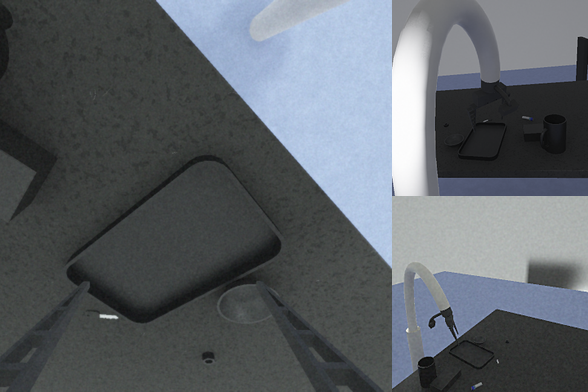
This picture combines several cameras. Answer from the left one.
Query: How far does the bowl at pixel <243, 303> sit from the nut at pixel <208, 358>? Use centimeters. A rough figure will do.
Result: 14
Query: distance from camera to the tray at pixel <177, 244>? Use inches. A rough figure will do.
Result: 10
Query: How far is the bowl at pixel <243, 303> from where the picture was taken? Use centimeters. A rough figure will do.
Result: 30
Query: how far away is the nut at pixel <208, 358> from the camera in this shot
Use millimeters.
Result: 357
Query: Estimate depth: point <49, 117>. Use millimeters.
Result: 176
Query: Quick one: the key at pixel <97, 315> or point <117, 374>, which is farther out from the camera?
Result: point <117, 374>
